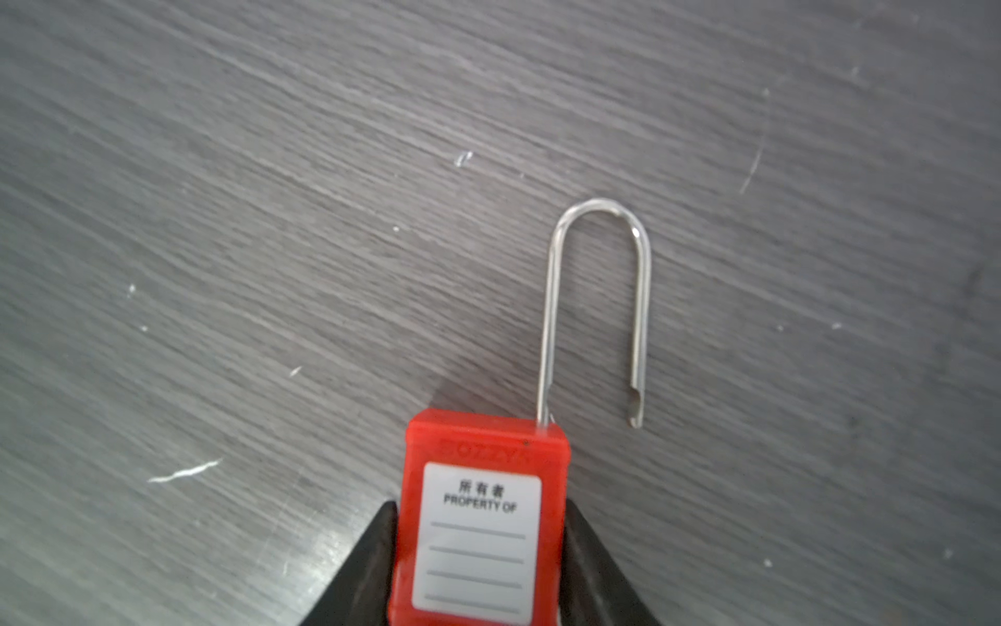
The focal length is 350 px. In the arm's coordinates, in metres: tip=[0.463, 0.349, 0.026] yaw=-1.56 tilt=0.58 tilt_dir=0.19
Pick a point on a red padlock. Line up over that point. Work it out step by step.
Red padlock: at (485, 466)
Where the gripper would land: (473, 516)
Error right in the image ≈ 0.005 m
Error up in the image ≈ 0.017 m
Image right, in the arm's axes = (cos(yaw), sin(yaw)) = (cos(-1.56), sin(-1.56)) = (0.011, -1.000)
Image up, in the arm's axes = (-sin(yaw), cos(yaw)) = (1.000, 0.011)
Move = error right × image right + error up × image up = 0.005 × (0.011, -1.000) + 0.017 × (1.000, 0.011) = (0.017, -0.005) m
New position = tip + move = (0.463, 0.349) + (0.017, -0.005) = (0.480, 0.344) m
Length of the move = √(0.017² + (-0.005)²) = 0.018 m
Already lined up (within 0.02 m)? 0.018 < 0.02, so yes
